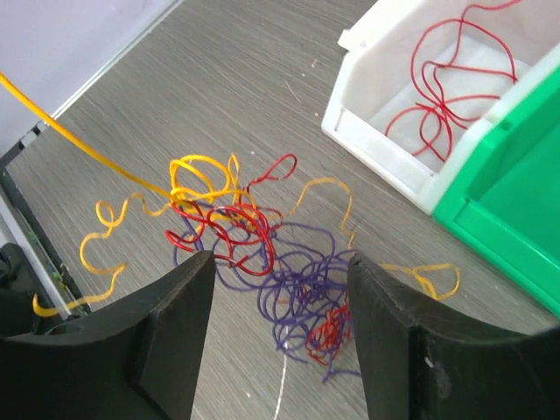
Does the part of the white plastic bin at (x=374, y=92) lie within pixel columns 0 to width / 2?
no

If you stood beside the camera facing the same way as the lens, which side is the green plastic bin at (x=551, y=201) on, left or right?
right

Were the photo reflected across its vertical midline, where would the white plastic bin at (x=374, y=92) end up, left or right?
left

